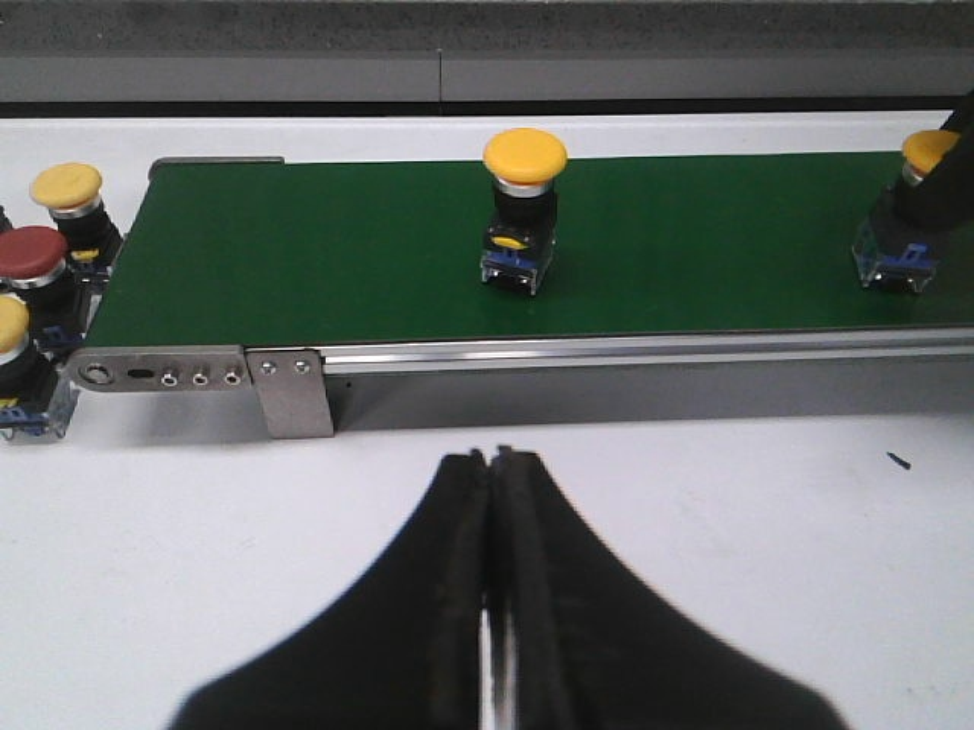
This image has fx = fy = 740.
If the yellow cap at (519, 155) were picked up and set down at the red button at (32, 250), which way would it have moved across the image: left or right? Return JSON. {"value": "left"}
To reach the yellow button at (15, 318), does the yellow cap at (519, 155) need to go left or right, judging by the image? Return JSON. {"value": "left"}
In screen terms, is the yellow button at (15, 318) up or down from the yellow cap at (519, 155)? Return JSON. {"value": "down"}
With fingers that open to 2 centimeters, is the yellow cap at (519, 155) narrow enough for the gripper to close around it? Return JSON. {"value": false}
